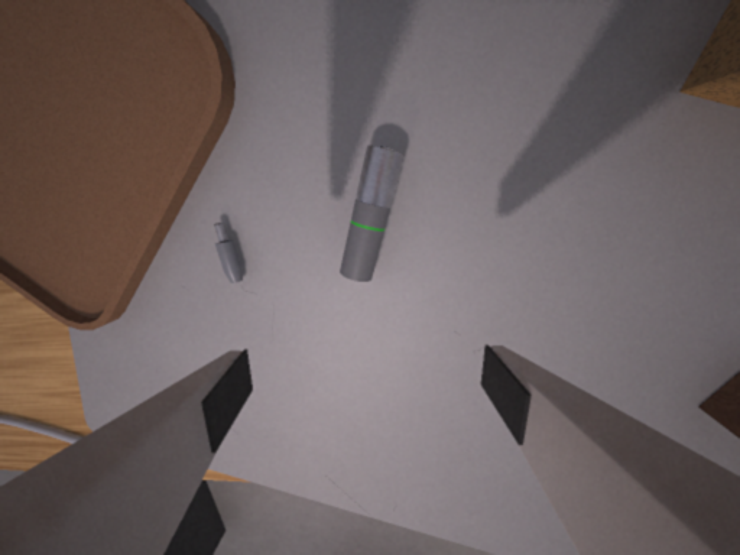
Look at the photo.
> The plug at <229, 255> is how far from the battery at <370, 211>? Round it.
It's about 3 in.
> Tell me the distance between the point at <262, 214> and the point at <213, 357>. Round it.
~4 in
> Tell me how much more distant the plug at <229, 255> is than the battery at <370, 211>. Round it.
1 in.
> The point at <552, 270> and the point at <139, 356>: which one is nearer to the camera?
The point at <552, 270> is closest.
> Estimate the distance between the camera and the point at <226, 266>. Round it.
Roughly 6 in.
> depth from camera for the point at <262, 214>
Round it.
I'd say 6 in.
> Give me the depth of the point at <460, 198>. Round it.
Around 6 in.
